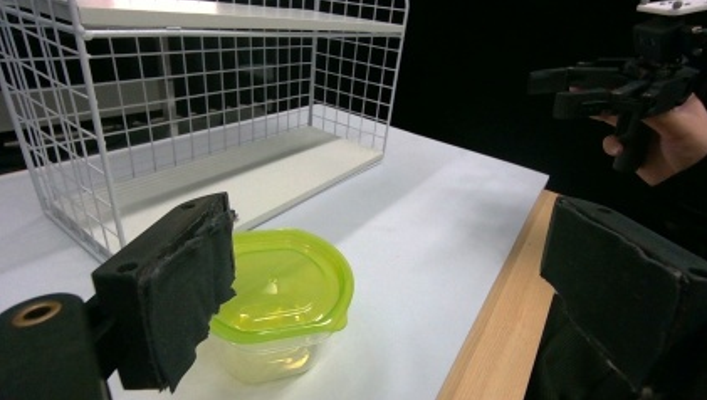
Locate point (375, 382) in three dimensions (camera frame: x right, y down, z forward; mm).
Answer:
(15, 124, 247)

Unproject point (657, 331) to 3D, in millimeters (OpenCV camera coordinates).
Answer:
(53, 23, 63)

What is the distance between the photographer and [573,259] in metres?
0.084

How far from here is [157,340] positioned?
65mm

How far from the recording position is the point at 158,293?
0.212 ft

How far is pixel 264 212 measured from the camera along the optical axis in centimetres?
38.8

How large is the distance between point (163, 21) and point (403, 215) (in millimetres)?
309

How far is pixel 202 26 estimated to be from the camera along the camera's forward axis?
0.256 meters

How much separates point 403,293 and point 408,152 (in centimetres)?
35.2

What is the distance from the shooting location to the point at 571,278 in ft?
0.276

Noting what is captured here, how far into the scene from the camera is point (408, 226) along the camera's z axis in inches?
16.71

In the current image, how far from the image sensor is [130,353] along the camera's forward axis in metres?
0.065

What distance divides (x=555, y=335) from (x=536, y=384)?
6.5cm

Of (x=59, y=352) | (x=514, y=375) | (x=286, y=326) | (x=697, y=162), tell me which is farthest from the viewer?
(x=697, y=162)

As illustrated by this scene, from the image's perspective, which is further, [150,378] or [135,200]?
[135,200]

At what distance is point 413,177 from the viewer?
0.547 meters

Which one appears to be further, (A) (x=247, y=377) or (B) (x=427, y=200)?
(B) (x=427, y=200)

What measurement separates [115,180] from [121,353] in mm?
402

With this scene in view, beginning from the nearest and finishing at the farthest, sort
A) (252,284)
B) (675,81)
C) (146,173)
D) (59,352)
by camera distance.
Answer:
(59,352), (252,284), (675,81), (146,173)

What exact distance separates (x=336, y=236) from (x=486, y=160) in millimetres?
381

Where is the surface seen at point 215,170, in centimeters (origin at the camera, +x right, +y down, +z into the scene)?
(-17.1, -3.6, 45.2)

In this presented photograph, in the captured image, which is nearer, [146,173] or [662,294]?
[662,294]

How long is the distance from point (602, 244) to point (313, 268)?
7.64 inches
